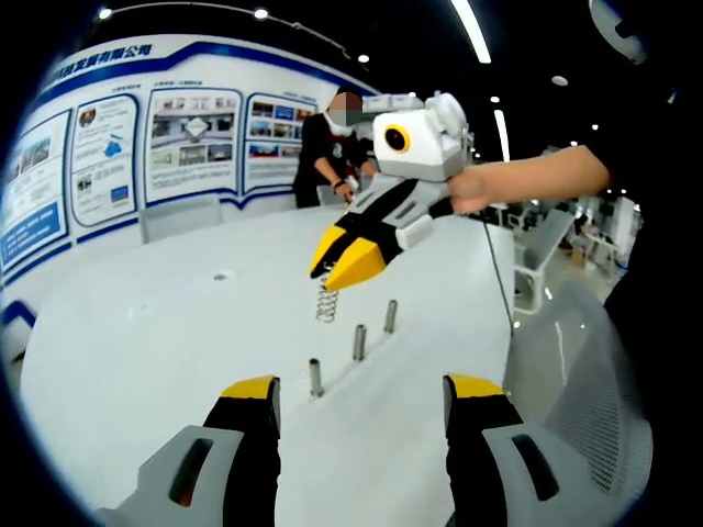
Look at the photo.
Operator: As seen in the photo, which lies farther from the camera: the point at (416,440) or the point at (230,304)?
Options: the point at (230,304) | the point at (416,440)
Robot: the point at (230,304)
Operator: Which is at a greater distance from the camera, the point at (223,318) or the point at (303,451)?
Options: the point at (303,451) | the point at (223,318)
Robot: the point at (223,318)
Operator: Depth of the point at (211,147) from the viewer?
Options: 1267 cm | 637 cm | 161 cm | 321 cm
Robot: 161 cm
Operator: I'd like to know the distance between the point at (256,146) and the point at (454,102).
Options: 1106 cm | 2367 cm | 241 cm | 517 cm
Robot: 241 cm
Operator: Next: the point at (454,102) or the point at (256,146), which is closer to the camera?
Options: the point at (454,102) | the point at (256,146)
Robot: the point at (454,102)
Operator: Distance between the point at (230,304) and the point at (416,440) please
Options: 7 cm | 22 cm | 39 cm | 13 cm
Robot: 39 cm
